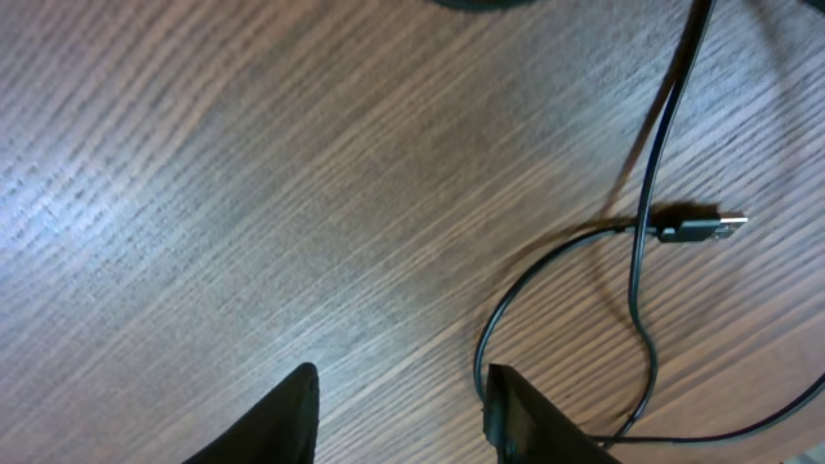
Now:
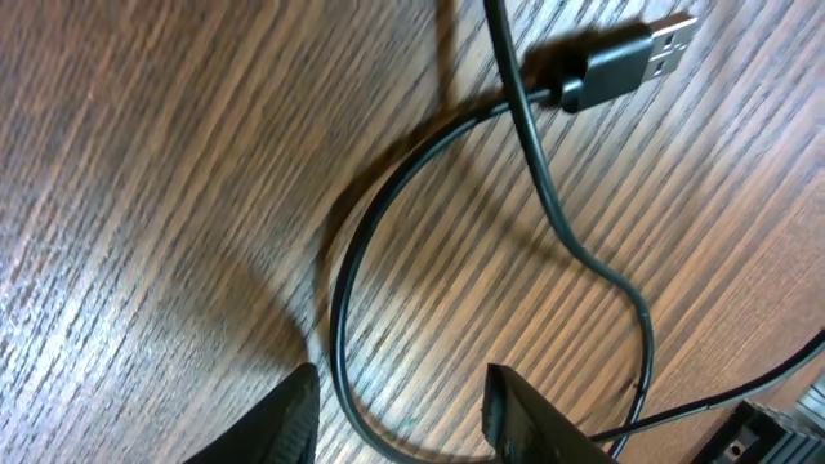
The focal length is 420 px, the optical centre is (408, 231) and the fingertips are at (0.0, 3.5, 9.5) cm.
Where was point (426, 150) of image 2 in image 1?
[583, 237]
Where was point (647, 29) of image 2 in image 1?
[719, 216]
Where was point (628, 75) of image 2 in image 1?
[700, 234]
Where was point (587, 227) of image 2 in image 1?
[645, 301]
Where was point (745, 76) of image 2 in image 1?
[771, 251]
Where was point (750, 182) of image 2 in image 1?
[752, 314]
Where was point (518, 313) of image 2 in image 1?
[579, 339]
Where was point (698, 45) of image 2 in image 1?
[746, 228]
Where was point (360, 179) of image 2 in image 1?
[542, 241]
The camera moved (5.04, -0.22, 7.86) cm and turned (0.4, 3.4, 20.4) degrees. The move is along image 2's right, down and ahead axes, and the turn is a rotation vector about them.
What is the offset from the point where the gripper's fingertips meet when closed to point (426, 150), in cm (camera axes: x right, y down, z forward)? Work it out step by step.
In image 1: (583, 237)
Lens distortion: small
Without the rotation = (583, 237) rotated by (-0.4, -3.4, -20.4) degrees = (547, 184)
Disparity in x = 547 - 426 = 121 px
Pixels from centre = 547 - 408 = 139 px
Depth = (focal length · move right - pixels from centre · move ahead) / disparity = (420 · 5.04 - 139 · 7.86) / 121 = (2116.8 - 1092.54) / 121 = 1024.26 / 121 = 8.5 cm
Right of the camera = (x - centre x) · depth / focal length = (426 - 408) · 8.5 / 420 = 0.4 cm
Down from the camera = (y - centre y) · depth / focal length = (150 - 231) · 8.5 / 420 = -1.6 cm
From the fingertips = (right, down, depth) - fingertips = (0.4, -1.6, 8.5) - (0.0, 3.5, 9.5) = (0.4, -5.1, -1.0) cm
Between the fingers? no
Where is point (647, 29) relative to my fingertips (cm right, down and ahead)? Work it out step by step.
In image 1: (719, 216)
Lens distortion: small
Without the rotation = (719, 216) rotated by (-0.4, -3.4, -20.4) degrees = (659, 121)
Disparity in y = 121 - 29 = 92 px
Pixels from centre = 121 - 231 = -110 px
Depth = (focal length · move down - pixels from centre · move ahead) / disparity = (420 · (-0.22) - (-110) · 7.86) / 92 = (-92.4 - (-864.6)) / 92 = 772.2 / 92 = 8.4 cm
Right of the camera = (x - centre x) · depth / focal length = (647 - 408) · 8.4 / 420 = 4.8 cm
Down from the camera = (y - centre y) · depth / focal length = (29 - 231) · 8.4 / 420 = -4.0 cm
From the fingertips = (right, down, depth) - fingertips = (4.8, -4.0, 8.4) - (0.0, 3.5, 9.5) = (4.8, -7.5, -1.1) cm
Between the fingers? no
